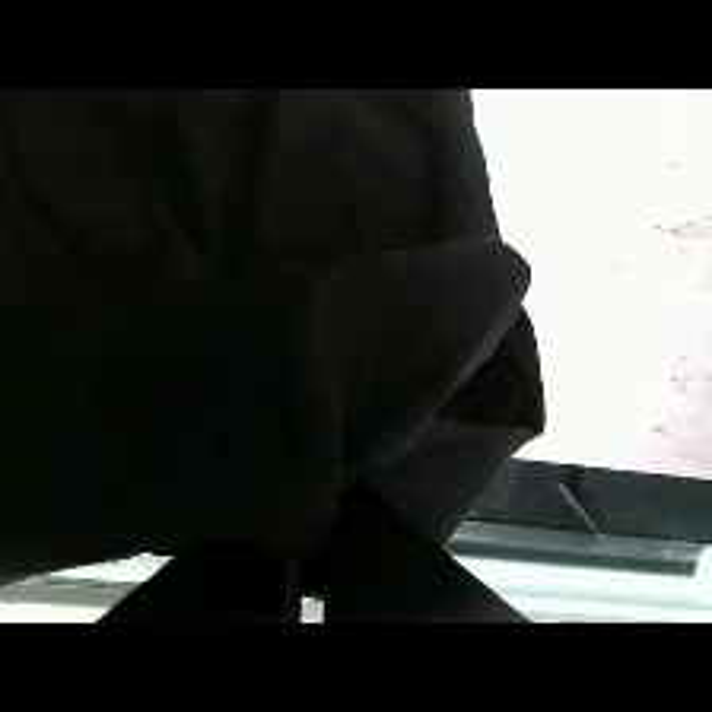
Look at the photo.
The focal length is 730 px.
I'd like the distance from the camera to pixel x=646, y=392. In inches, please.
Looks like 16 in.

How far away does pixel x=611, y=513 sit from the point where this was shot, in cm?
Maybe 44 cm.

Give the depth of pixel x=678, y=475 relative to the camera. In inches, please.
Pixel x=678, y=475 sits about 17 in away.

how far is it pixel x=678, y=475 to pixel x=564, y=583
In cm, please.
About 9 cm, straight-line.

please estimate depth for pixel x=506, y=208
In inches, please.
Its depth is about 15 in.

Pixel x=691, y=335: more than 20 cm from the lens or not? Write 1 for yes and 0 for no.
1

